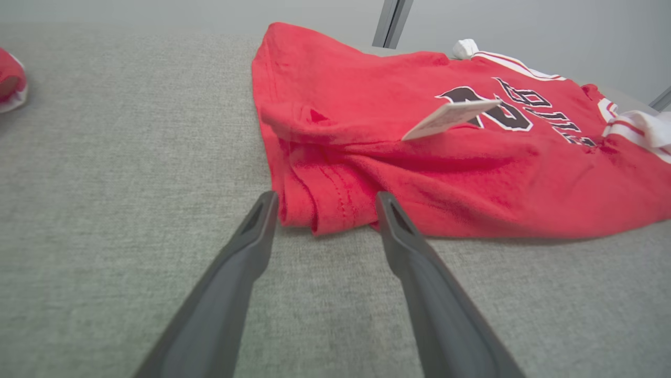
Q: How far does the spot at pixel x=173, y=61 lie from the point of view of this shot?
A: 0.202 m
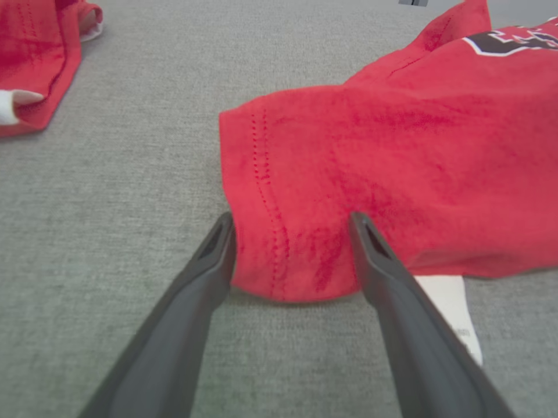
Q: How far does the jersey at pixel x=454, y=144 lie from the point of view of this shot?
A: 0.116 m
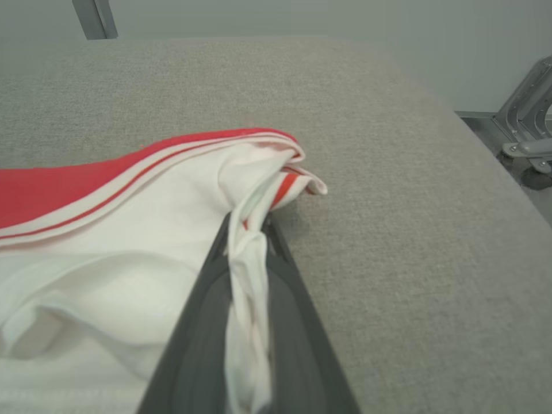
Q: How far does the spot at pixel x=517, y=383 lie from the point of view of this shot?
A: 0.122 m
